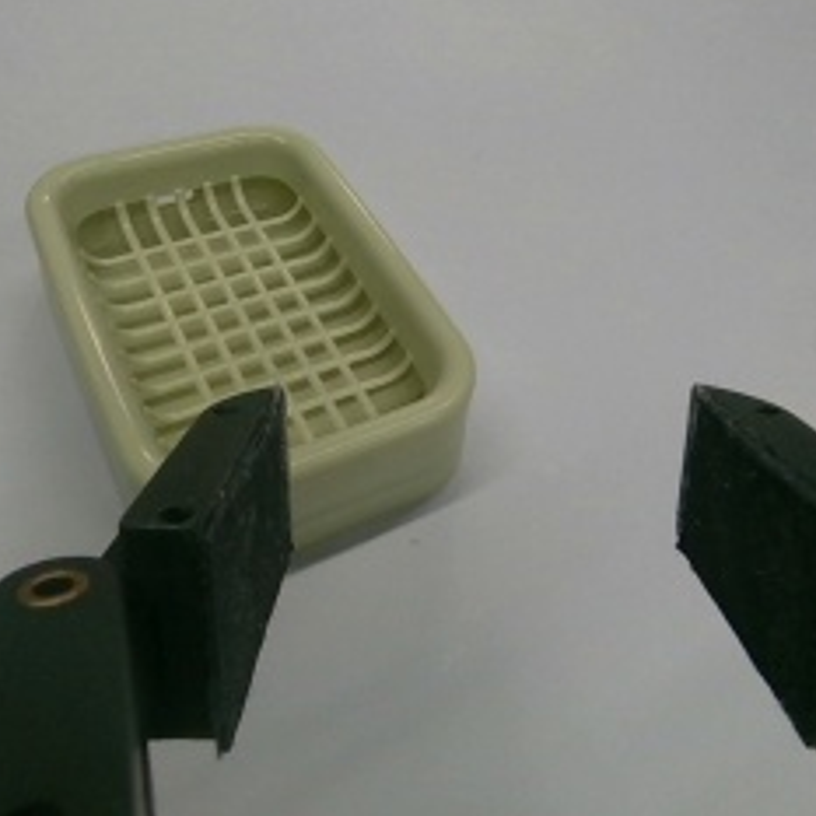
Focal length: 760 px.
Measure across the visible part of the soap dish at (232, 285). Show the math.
Real size: about 8.2 cm
Opposite edges: (88, 392), (410, 271)
Size in pixels = sqrt((410 - 88)^2 + (392 - 271)^2) = 344 px
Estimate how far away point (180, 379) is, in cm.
18.5
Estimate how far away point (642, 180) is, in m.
0.291
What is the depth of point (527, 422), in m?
0.211
